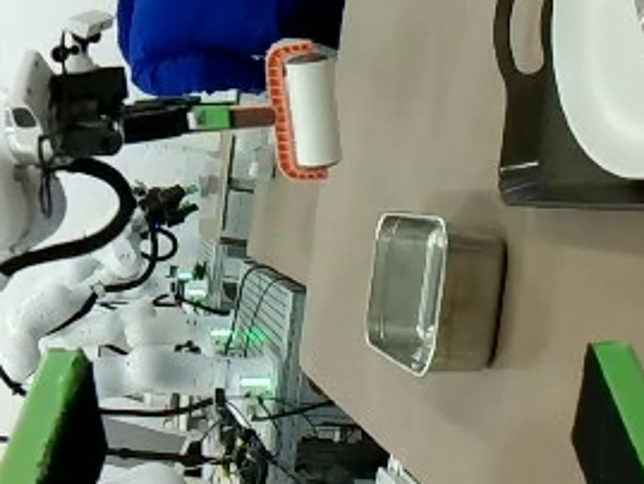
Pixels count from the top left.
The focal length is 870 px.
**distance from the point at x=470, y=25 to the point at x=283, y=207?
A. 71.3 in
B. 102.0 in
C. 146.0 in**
A

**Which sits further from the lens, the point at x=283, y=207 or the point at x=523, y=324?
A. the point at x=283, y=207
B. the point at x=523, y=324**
A

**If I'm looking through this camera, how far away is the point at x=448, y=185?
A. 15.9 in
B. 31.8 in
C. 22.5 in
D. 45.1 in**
B

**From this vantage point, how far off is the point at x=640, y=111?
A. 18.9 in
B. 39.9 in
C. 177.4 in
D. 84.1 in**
A

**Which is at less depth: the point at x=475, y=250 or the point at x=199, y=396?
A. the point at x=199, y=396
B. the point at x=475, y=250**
B

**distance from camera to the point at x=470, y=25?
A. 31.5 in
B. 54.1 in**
A

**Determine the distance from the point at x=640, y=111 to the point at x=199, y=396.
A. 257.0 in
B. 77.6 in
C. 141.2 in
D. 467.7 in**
B

